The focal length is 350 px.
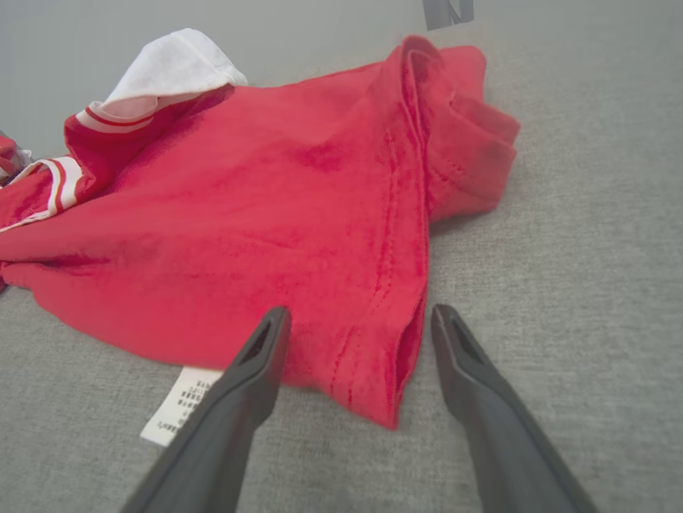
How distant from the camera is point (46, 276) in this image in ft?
0.602

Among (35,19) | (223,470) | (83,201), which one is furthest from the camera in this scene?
(35,19)

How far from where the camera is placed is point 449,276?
0.349 feet

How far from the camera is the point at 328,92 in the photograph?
202 mm

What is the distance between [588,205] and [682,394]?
59 mm

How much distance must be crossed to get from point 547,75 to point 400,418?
16.3cm

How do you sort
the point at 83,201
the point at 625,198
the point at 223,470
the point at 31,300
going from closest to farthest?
the point at 223,470, the point at 625,198, the point at 31,300, the point at 83,201

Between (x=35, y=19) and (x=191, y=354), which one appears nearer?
(x=191, y=354)

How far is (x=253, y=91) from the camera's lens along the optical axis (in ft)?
0.819

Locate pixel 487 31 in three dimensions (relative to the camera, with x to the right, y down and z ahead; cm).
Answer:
(8.6, -13.1, 20.9)

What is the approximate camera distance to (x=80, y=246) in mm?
180

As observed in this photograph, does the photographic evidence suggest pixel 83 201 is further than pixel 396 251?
Yes

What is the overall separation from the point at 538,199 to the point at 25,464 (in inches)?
8.14

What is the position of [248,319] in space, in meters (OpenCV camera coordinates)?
(-0.032, 0.022, 0.122)

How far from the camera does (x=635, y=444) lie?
2.58 inches

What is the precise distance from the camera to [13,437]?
134mm

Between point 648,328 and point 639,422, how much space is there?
0.023m

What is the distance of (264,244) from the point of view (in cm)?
13.7

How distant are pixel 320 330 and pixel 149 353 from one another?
0.070m

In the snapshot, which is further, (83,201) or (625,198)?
(83,201)

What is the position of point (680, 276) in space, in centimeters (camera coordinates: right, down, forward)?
(8.7, 0.5, 8.3)

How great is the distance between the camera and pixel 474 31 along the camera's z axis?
213 millimetres

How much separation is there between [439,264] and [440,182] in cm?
2.9
